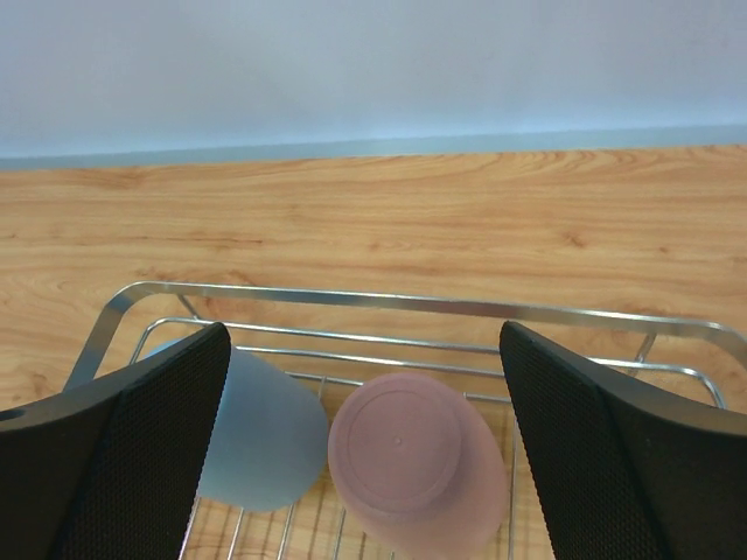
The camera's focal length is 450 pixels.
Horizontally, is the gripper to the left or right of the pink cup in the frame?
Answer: left
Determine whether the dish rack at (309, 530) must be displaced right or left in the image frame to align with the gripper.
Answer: right
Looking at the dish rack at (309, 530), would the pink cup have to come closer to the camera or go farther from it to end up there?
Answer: farther
